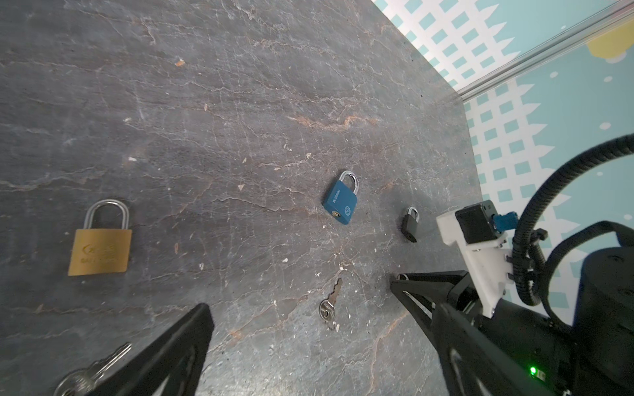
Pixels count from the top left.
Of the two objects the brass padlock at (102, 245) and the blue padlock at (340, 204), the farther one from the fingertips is the blue padlock.
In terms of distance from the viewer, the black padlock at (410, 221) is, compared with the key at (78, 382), farther.
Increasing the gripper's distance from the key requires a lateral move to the right.
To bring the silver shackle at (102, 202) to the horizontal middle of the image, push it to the right.
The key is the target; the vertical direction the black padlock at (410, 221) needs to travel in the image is down.
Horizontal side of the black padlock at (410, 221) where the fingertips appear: left
